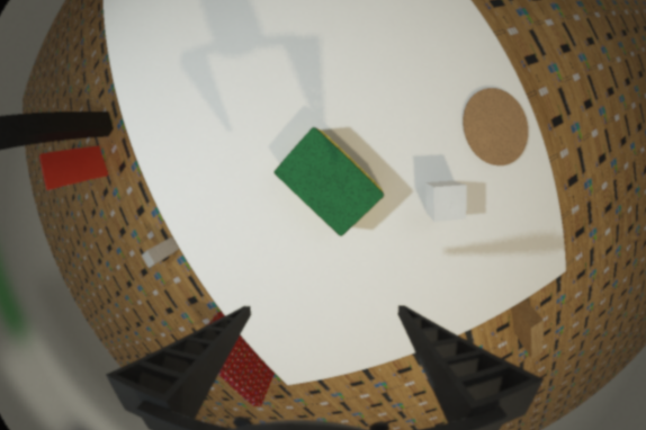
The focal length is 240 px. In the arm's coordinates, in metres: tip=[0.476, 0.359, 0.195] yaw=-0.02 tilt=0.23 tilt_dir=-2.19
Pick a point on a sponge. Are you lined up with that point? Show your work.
Sponge: pixel (329, 181)
Going straight down, the gripper lands at: (343, 234)
Offset right in the image ≈ -0.011 m
Offset up in the image ≈ 0.066 m
Image right, in the arm's axes = (cos(yaw), sin(yaw)) = (cos(-0.02), sin(-0.02)) = (1.000, -0.020)
Image up, in the arm's axes = (-sin(yaw), cos(yaw)) = (0.020, 1.000)
Move = offset right · image right + offset up · image up = -0.011 · (1.000, -0.020) + 0.066 · (0.020, 1.000) = (-0.010, 0.066) m
Goal = tip + move = (0.476, 0.359) + (-0.010, 0.066) = (0.466, 0.425) m
Length of the move = √((-0.010)² + 0.066²) = 0.067 m
Lined up (within 0.02 m)? 0.067 ≥ 0.02, so no
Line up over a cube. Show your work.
Cube: pixel (446, 200)
Going straight down, the gripper lands at: (343, 234)
Offset right in the image ≈ 0.106 m
Offset up in the image ≈ 0.050 m
Image right, in the arm's axes = (cos(yaw), sin(yaw)) = (cos(-0.02), sin(-0.02)) = (1.000, -0.020)
Image up, in the arm's axes = (-sin(yaw), cos(yaw)) = (0.020, 1.000)
Move = offset right · image right + offset up · image up = 0.106 · (1.000, -0.020) + 0.050 · (0.020, 1.000) = (0.107, 0.048) m
Goal = tip + move = (0.476, 0.359) + (0.107, 0.048) = (0.583, 0.407) m
Length of the move = √(0.107² + 0.048²) = 0.117 m
Lined up before the move (within 0.02 m)? 0.117 ≥ 0.02, so no
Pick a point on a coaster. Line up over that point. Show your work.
Coaster: pixel (495, 126)
Going straight down, the gripper lands at: (343, 234)
Offset right in the image ≈ 0.177 m
Offset up in the image ≈ 0.135 m
Image right, in the arm's axes = (cos(yaw), sin(yaw)) = (cos(-0.02), sin(-0.02)) = (1.000, -0.020)
Image up, in the arm's axes = (-sin(yaw), cos(yaw)) = (0.020, 1.000)
Move = offset right · image right + offset up · image up = 0.177 · (1.000, -0.020) + 0.135 · (0.020, 1.000) = (0.180, 0.131) m
Goal = tip + move = (0.476, 0.359) + (0.180, 0.131) = (0.656, 0.490) m
Length of the move = √(0.180² + 0.131²) = 0.223 m
Lined up before the move (within 0.02 m)? 0.223 ≥ 0.02, so no
